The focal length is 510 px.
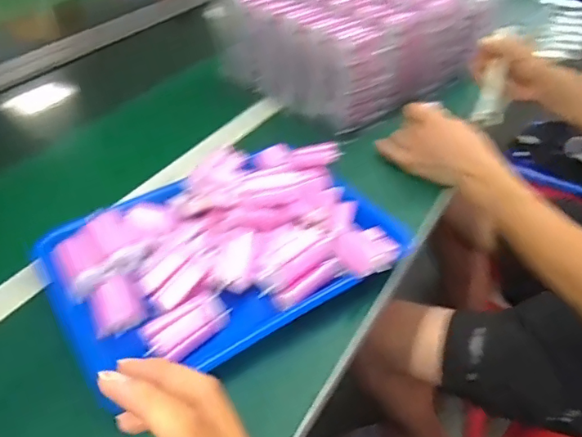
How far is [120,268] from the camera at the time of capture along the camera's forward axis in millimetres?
519

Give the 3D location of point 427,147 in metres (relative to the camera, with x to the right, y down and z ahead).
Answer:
(0.174, -0.090, 0.653)

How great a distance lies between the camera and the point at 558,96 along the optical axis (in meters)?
0.76

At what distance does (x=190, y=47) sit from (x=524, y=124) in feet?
3.56

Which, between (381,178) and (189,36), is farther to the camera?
(189,36)

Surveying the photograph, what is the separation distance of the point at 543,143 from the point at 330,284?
922mm

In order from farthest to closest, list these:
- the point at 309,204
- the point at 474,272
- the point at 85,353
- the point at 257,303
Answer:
the point at 474,272 > the point at 309,204 > the point at 257,303 > the point at 85,353

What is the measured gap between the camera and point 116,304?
0.49 metres

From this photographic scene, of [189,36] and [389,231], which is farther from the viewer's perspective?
[189,36]

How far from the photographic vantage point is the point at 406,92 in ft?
2.58

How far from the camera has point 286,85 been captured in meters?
0.78

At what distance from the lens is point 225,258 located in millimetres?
507

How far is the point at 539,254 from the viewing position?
1.768 feet

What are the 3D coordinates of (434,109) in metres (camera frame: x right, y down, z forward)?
(0.180, -0.138, 0.646)

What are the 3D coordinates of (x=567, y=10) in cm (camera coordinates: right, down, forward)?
(57.8, -43.6, 107.4)

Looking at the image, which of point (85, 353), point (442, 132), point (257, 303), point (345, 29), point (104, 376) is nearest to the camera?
point (104, 376)

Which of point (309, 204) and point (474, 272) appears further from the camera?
point (474, 272)

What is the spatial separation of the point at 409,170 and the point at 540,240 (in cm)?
19.7

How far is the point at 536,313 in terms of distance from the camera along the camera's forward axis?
66.1 cm

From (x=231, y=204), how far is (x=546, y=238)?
1.076 ft

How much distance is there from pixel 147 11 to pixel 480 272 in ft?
3.76

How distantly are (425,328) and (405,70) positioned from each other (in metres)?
0.38

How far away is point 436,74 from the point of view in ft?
2.54
